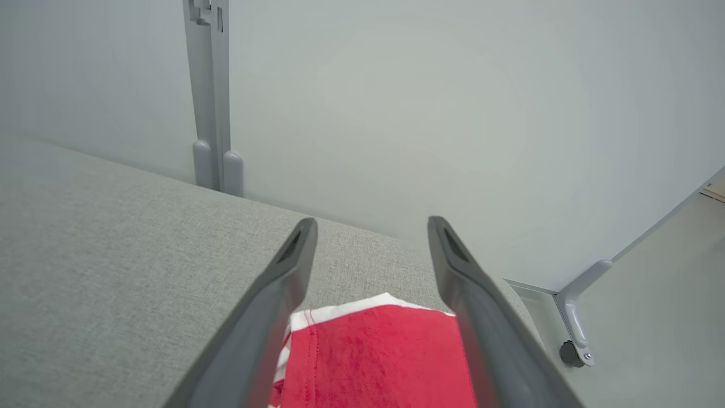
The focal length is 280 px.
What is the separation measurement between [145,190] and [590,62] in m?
0.660

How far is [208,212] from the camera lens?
308 mm

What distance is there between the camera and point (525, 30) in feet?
1.376

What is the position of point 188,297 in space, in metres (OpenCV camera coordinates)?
(-0.142, 0.078, 0.226)

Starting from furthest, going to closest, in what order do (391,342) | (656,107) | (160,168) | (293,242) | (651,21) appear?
1. (160,168)
2. (656,107)
3. (651,21)
4. (391,342)
5. (293,242)

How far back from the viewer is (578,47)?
0.425m

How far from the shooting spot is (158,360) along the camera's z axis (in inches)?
7.34

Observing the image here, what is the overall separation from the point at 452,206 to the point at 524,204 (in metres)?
0.155

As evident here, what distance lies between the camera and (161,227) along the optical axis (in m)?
0.272

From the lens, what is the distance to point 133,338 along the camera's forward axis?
192mm

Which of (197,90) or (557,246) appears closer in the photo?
(197,90)

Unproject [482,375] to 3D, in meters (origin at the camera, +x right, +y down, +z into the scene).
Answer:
(0.027, 0.039, 0.062)

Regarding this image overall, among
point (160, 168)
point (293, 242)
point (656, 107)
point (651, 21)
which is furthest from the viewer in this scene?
point (160, 168)

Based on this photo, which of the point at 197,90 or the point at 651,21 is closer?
the point at 651,21

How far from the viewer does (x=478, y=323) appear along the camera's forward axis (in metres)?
0.067

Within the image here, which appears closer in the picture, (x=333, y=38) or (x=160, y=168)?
(x=333, y=38)

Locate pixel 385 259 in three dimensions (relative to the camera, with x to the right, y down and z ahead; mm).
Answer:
(28, 67, 330)

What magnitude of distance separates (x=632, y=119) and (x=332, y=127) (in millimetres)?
547

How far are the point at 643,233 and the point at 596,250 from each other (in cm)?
10.2

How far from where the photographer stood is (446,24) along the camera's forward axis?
0.424 metres

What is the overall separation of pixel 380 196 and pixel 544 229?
0.396 m

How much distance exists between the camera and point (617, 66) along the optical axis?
17.10 inches

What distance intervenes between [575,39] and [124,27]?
752mm
